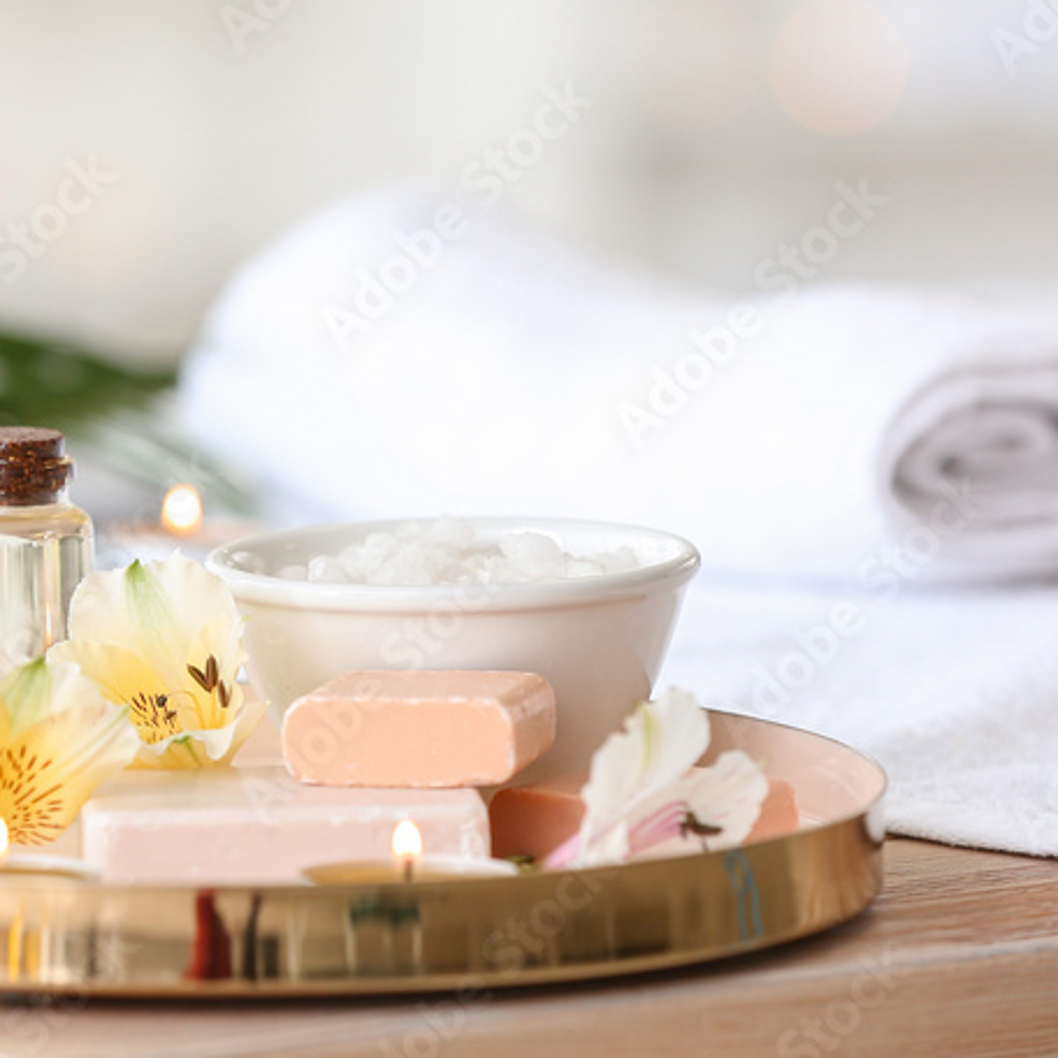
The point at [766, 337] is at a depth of 115.9 cm.
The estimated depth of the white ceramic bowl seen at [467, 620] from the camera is 75.2 cm.
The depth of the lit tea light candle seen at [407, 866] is 70.4 cm.
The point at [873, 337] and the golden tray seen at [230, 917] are 50.7 cm apart.
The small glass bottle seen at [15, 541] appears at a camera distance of 82.8 cm.
